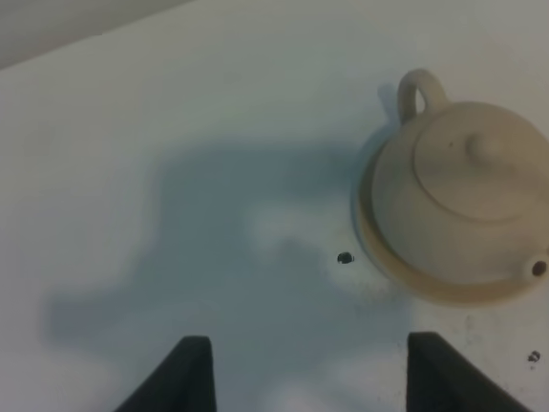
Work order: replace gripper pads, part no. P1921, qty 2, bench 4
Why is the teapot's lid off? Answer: The lid isn't off; it is in place on top of the pot.
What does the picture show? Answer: A beige teapot sits on a round base on a pale surface, with shadows across it and two dark gripper fingertips at the bottom edge.
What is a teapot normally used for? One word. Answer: Brewing
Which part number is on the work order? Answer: Part no. P1921
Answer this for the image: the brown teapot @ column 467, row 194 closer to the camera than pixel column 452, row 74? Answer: yes
